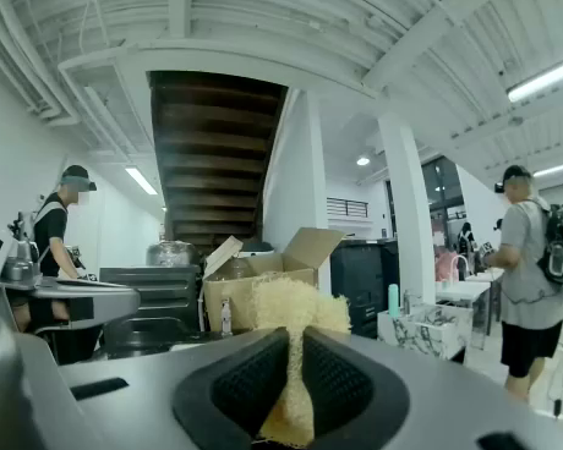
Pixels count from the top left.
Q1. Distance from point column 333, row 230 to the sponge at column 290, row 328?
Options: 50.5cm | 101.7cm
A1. 101.7cm

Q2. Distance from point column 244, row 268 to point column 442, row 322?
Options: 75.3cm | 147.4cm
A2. 147.4cm

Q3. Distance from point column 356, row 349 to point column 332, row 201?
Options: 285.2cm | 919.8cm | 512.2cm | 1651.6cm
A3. 512.2cm

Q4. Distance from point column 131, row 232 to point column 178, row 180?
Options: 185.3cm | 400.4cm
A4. 185.3cm

